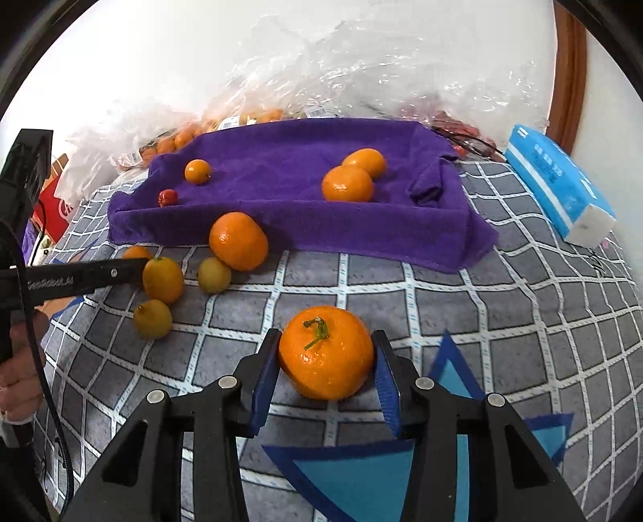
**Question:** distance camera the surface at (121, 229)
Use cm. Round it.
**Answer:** 19

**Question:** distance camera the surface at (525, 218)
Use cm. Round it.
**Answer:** 17

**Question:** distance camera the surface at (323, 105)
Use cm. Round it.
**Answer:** 30

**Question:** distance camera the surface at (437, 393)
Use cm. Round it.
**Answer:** 7

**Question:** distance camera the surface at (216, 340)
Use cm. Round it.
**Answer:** 14

